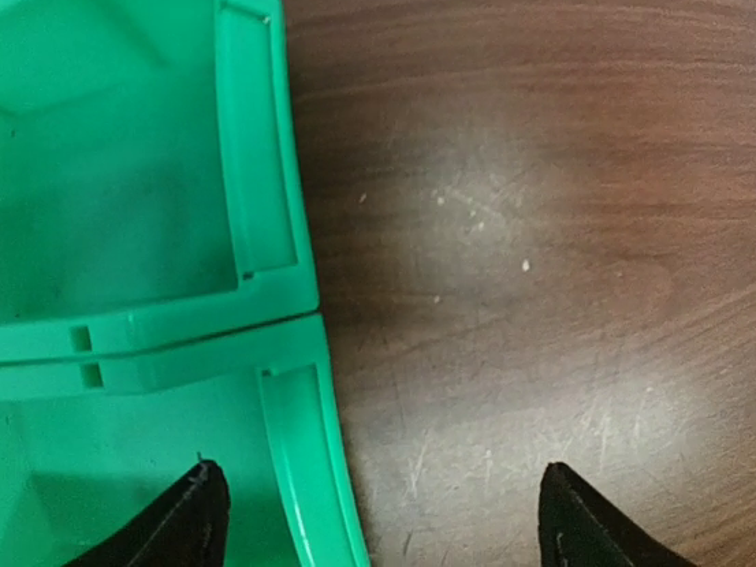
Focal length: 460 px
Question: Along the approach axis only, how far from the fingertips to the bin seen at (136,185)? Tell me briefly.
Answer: 10.9 centimeters more.

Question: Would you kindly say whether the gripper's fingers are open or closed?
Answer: The gripper's fingers are open, with a wide gap between them.

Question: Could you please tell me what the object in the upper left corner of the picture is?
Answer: It is a green plastic container, only partly in view.

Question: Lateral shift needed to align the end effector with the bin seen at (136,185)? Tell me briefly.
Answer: Maybe 10.6 centimeters left.

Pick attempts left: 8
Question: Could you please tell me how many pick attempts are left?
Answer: 8 pick attempts

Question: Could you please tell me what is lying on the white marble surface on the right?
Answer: The surface on the right is actually brown with a wood grain, not white marble, and it has only small pale specks and scratches on it.

